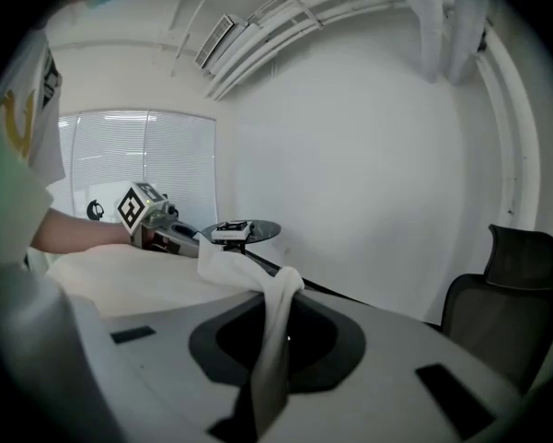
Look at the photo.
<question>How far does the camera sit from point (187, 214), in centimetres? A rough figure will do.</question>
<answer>It's roughly 202 centimetres from the lens.</answer>
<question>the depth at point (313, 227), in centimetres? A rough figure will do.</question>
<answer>141 centimetres, roughly.</answer>
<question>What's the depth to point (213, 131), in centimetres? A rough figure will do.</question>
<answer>The depth is 209 centimetres.</answer>
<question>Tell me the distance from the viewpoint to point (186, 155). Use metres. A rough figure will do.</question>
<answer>The camera is 1.88 metres from point (186, 155).</answer>
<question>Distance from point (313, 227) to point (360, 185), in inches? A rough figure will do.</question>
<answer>Around 24 inches.</answer>
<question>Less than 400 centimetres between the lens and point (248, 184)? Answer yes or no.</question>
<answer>Yes.</answer>
